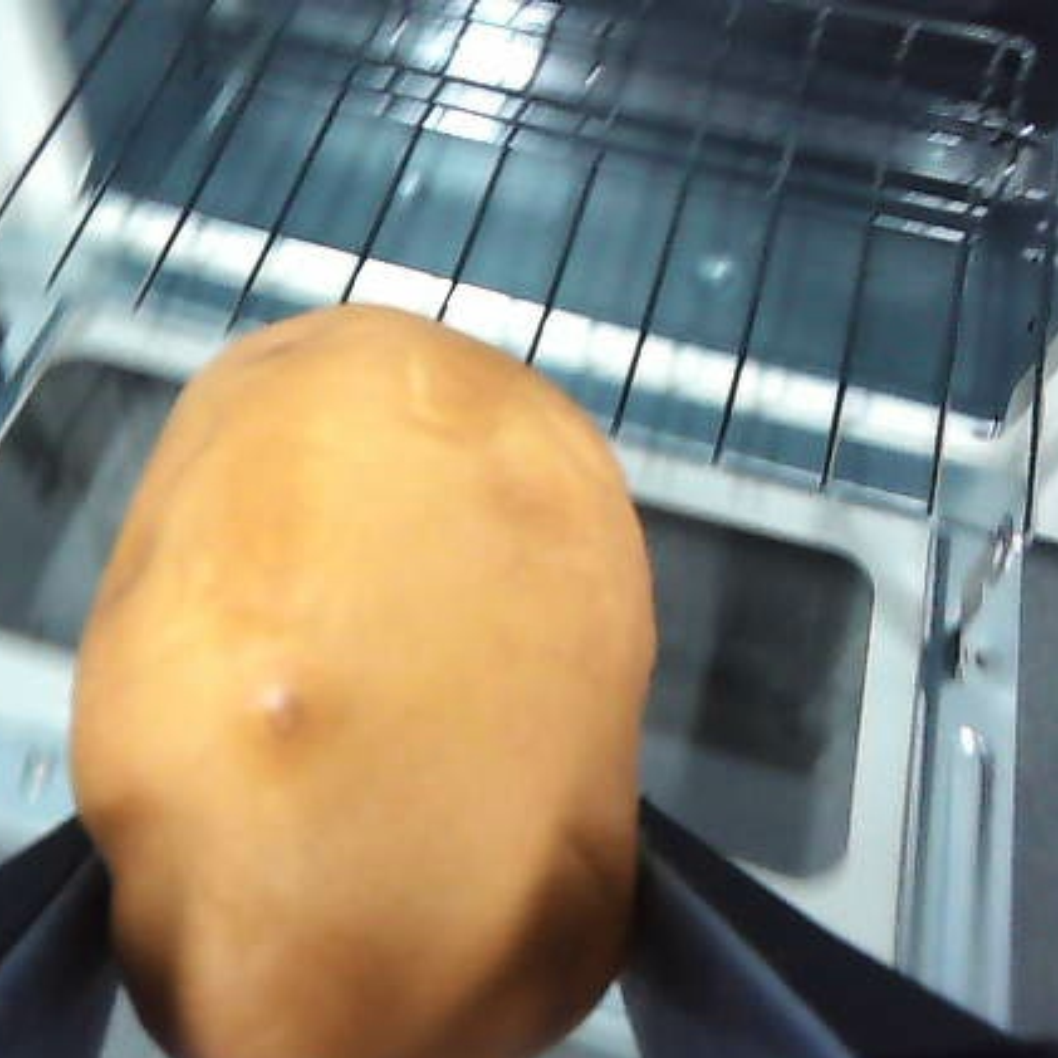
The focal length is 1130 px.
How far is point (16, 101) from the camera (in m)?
0.286
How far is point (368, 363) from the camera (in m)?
0.105
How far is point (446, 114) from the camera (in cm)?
35.6
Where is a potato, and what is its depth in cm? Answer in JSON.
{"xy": [365, 704], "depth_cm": 9.1}
